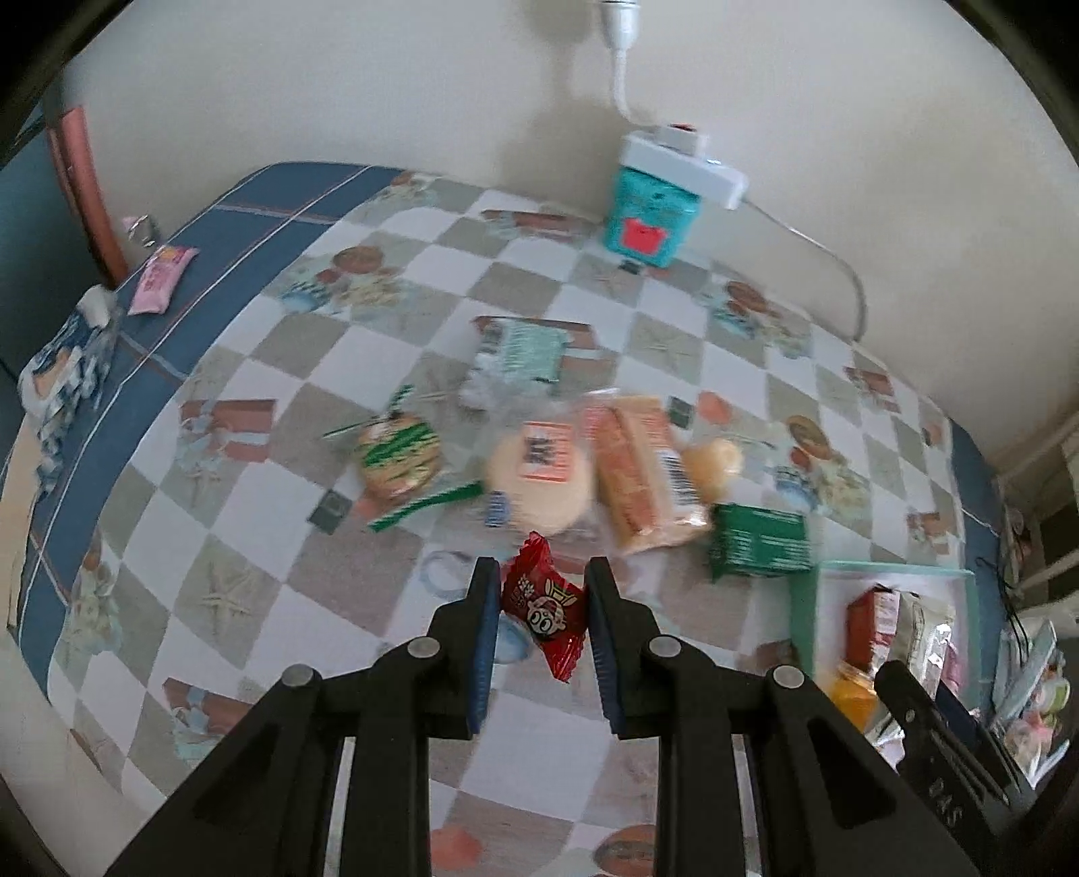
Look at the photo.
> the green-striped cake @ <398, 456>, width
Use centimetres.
5
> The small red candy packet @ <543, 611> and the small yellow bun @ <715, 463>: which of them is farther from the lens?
small yellow bun
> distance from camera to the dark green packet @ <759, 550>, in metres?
0.22
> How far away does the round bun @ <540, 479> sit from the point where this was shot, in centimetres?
20
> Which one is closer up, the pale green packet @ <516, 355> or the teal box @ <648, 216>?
pale green packet
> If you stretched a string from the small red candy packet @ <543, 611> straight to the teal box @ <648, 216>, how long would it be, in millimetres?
359
